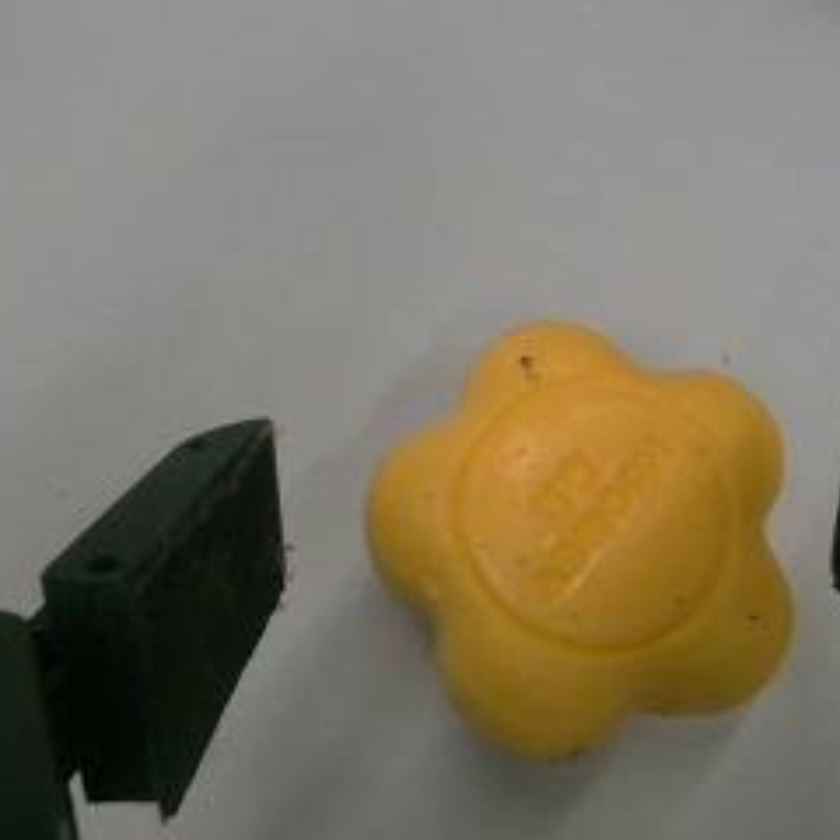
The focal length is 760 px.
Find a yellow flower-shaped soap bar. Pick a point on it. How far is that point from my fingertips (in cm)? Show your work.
Where the fingertips would meet: at (544, 470), depth ≈ 11.4 cm
Yellow flower-shaped soap bar: at (568, 505), depth ≈ 10.7 cm
Forward = object depth − fingertip depth = 10.7 − 11.4 = -0.7 cm
Right of the fingertips ≈ 0.3 cm
Down from the fingertips ≈ 0.4 cm
Straight-line distance = √(forward² + right² + down²) = √((-0.7)² + 0.3² + 0.4²) = 0.9 cm
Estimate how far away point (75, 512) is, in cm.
14.2
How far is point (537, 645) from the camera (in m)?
0.101
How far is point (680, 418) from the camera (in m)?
0.112
